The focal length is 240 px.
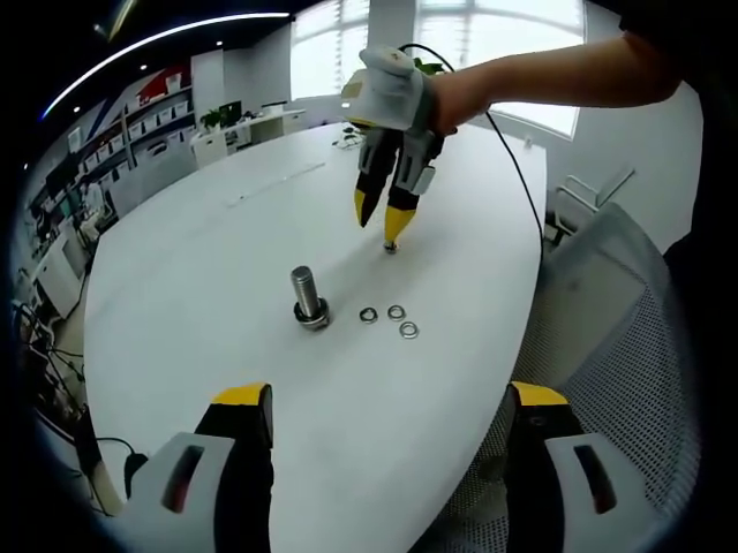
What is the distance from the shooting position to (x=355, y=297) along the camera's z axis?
0.900ft

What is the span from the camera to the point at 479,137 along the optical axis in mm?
1091

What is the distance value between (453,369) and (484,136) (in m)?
1.457

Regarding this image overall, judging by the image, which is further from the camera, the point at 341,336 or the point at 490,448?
the point at 341,336

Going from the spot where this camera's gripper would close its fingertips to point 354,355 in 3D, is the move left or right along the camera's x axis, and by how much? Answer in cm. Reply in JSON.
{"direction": "left", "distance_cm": 2.7}

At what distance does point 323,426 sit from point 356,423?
28 mm

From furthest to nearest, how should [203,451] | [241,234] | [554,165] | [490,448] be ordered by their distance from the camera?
[554,165] > [241,234] > [490,448] > [203,451]

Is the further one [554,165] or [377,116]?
[554,165]

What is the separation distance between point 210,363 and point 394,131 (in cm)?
31.9

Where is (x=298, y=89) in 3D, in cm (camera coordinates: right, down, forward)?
(-132.3, -313.8, 286.9)

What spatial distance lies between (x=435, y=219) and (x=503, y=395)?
0.303 m

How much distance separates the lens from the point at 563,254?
0.303m

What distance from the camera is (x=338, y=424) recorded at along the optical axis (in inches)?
6.91

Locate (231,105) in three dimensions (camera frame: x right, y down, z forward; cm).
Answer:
(-185.8, -222.1, 201.7)

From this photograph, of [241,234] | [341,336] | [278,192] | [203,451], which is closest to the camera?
[203,451]

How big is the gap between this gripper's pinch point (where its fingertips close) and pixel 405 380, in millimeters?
97

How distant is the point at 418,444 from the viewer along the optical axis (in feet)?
0.541

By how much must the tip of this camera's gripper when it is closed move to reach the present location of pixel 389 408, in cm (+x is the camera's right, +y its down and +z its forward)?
(0.5, 4.8, 7.2)

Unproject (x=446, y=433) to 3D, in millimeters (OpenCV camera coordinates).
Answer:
(56, 126, 170)

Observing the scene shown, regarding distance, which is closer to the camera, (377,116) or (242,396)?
(242,396)

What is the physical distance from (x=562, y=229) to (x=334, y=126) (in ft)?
4.831

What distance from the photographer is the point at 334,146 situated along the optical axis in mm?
753

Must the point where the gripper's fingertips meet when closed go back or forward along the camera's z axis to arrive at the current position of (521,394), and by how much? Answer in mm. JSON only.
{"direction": "back", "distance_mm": 27}

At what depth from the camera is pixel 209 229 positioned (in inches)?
15.13

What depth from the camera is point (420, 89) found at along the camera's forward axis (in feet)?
0.518

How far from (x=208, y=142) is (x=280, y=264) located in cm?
213.9

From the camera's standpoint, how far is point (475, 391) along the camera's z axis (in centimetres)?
19.7
